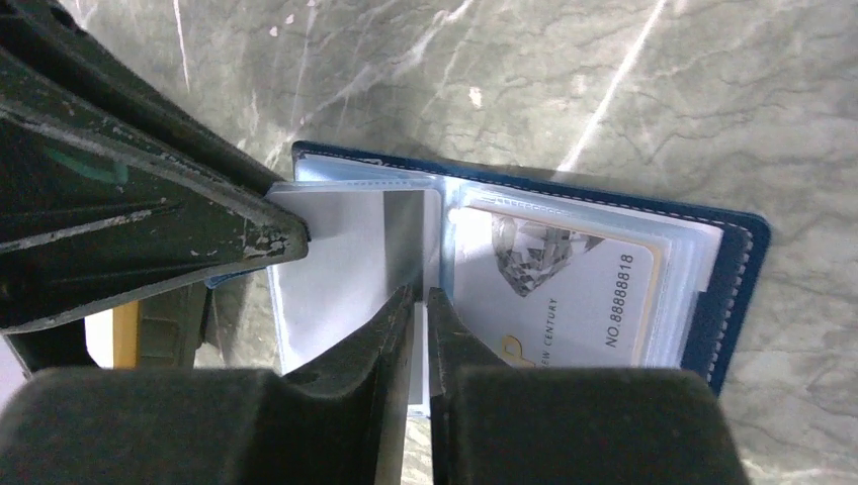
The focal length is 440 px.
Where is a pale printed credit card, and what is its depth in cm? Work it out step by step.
Position in the image: (552, 283)
Edge pixels: (453, 281), (650, 308)
Size in the image = √((650 - 453)² + (308 - 281)²) = 199 px
Physical size ≈ 5.6 cm
Depth = focal length × physical size / size in the image = 440 × 5.6 / 199 = 12.4 cm
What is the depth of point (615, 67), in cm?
10.7
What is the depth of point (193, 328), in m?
0.240
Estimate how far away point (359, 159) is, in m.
0.161
